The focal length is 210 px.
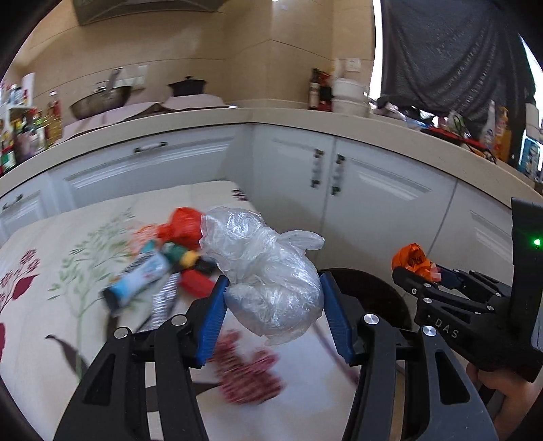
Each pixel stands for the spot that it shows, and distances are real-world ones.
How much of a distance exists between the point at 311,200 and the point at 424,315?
594 millimetres

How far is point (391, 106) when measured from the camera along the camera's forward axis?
2.419ft

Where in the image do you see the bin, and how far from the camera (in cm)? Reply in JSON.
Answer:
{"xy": [370, 299], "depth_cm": 47.8}

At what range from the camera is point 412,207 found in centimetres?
41.6

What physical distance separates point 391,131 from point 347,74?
0.837 meters

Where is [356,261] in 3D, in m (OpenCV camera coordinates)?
(0.253, 0.104, 0.604)

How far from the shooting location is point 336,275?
1.640ft

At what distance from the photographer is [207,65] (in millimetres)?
948

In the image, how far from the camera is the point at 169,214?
1.120 ft

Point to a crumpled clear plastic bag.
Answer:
(268, 282)

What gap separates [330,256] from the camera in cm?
68.9

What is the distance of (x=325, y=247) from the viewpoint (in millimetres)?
697

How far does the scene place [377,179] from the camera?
1.548 feet

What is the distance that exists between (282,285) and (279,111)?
26.20 inches

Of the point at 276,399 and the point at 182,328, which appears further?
the point at 276,399

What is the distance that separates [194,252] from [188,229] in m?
0.032

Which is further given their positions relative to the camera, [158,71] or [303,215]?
[158,71]

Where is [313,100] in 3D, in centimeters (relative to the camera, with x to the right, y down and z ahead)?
(19.1, -62.1, 86.5)

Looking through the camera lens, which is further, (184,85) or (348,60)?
(348,60)

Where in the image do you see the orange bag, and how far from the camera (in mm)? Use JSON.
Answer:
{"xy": [411, 258], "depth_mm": 173}
